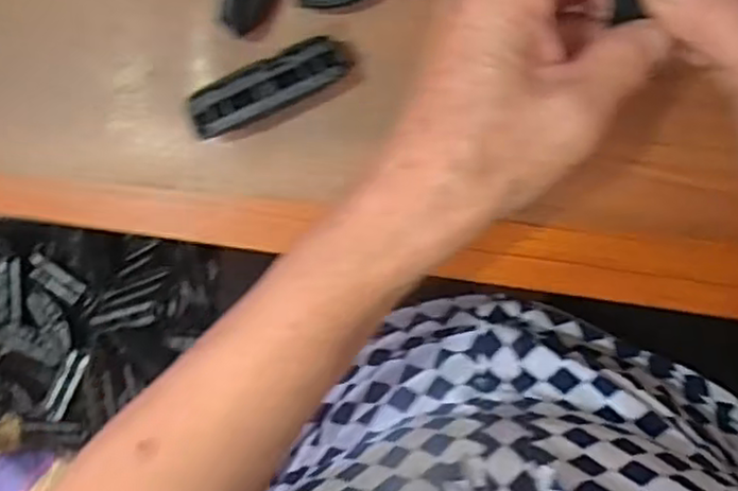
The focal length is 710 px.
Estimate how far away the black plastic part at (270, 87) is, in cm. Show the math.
Endpoints: (190, 121), (351, 50)
Physical size ≈ 7.8 cm
Apparent size = √((351 - 190)² + (121 - 50)²) = 176 px
Distance from the camera = focal length × physical size / apparent size = 710 × 7.8 / 176 = 31.5 cm
